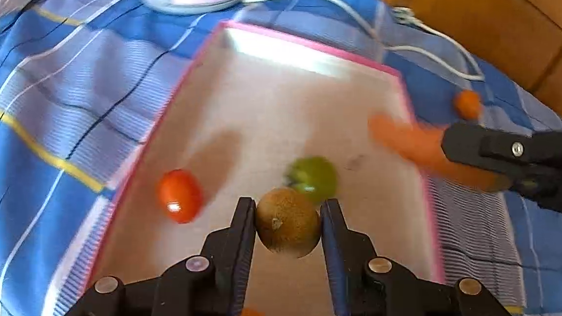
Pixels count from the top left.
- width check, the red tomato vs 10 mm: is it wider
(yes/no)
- yes
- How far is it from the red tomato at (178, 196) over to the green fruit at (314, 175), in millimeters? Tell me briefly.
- The distance is about 79 mm.
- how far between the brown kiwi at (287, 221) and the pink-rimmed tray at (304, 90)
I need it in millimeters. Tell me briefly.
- Estimated: 183 mm.
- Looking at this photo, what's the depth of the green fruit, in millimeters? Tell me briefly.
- The green fruit sits about 177 mm away.
